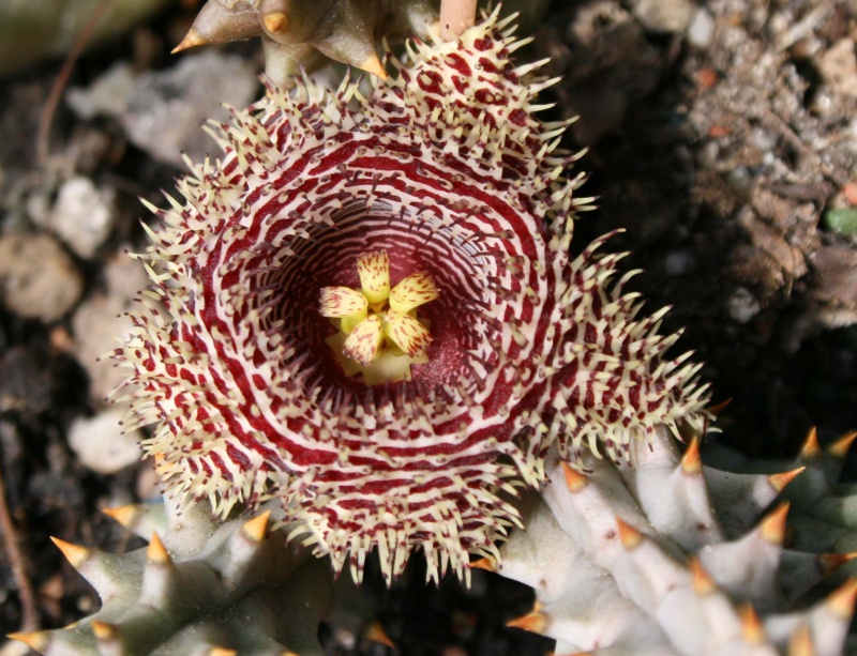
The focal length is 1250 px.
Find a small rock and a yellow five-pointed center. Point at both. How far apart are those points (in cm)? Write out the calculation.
Small rock: at (107, 325), depth ≈ 10.8 cm
Yellow five-pointed center: at (379, 320), depth ≈ 9.2 cm
Offset in the image plane ≈ 2.4 cm
Depth offset = 10.8 - 9.2 = 1.6 cm
Distance = √(offset in the image plane² + depth offset²) = √(2.4² + 1.6²) = 2.9 cm
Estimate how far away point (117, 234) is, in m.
0.11
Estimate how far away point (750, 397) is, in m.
0.10
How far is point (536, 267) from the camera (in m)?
0.08
